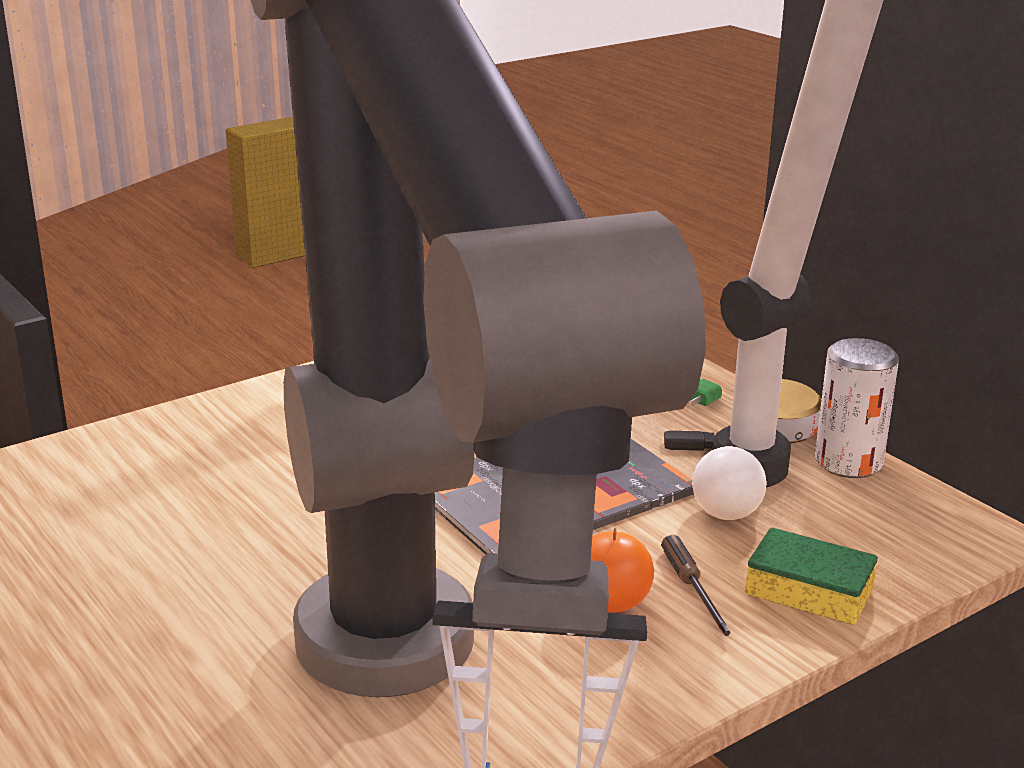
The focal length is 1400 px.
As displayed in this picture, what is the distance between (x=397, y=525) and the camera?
1018mm

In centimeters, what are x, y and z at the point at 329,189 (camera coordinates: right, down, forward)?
(-12.1, -12.9, 92.8)

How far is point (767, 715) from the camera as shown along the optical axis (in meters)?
1.065

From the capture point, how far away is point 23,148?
2798 millimetres

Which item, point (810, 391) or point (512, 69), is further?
point (512, 69)

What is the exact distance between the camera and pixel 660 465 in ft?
4.425

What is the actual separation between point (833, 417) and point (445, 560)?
1.311 feet

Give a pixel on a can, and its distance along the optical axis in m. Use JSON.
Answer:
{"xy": [856, 407], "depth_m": 1.311}

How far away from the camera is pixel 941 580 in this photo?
1197mm

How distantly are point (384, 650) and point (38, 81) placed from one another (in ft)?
13.007

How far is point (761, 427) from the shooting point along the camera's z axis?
4.310 ft

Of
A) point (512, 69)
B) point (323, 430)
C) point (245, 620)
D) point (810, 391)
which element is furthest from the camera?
point (512, 69)

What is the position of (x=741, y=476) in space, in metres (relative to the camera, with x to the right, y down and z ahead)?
(0.204, 0.082, 1.241)

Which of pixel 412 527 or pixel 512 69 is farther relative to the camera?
pixel 512 69

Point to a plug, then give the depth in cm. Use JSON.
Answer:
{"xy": [688, 440], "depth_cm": 138.8}

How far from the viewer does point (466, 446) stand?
0.993 meters

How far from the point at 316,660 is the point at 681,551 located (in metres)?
0.334

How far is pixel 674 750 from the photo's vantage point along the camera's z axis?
100.9 centimetres

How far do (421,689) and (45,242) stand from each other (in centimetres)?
379.2
